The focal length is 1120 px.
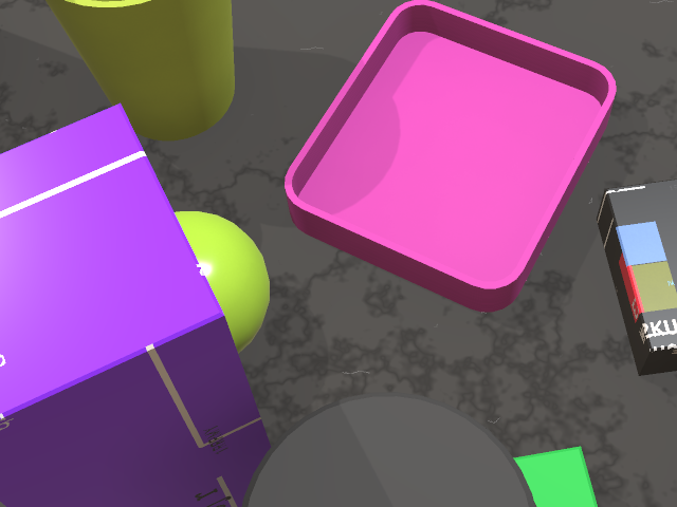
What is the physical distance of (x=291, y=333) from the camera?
1.553ft

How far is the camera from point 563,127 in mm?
511

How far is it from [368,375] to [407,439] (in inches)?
6.56

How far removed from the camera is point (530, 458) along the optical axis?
41.1cm

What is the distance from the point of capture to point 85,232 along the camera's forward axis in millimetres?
270

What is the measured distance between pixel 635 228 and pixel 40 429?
0.909 feet

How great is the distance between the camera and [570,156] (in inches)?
19.80

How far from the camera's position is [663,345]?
432mm

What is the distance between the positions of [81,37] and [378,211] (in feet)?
0.479

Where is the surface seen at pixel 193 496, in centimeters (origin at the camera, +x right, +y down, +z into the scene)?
(-4.5, 7.5, 34.6)

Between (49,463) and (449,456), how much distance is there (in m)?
0.102

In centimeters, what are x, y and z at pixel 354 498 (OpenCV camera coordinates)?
(0.4, 6.3, 28.9)

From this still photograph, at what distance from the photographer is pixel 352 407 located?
0.301 meters

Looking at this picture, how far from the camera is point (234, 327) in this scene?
1.416 feet

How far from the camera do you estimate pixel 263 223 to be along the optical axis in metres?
0.500

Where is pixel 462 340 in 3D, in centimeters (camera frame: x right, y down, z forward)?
(5.2, 3.6, 46.7)
